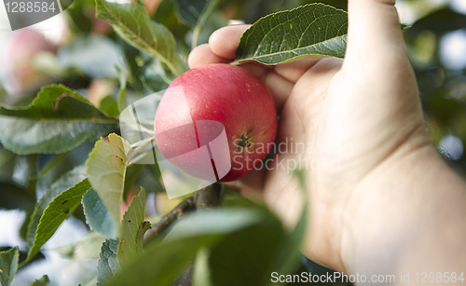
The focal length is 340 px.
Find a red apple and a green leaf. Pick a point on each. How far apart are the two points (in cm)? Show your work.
Red apple: at (209, 119), depth ≈ 18.0 cm
Green leaf: at (295, 35), depth ≈ 19.9 cm
Gap in the image plane ≈ 7.0 cm
Depth gap = 19.9 − 18.0 = 1.9 cm
Total distance = √(gap in the image plane² + depth gap²) = √(7.0² + 1.9²) = 7.3 cm
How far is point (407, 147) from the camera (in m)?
0.183
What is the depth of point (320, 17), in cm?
19.3
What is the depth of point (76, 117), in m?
0.229
